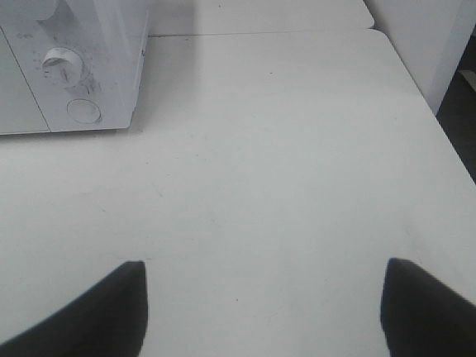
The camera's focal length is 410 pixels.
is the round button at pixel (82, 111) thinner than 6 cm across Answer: yep
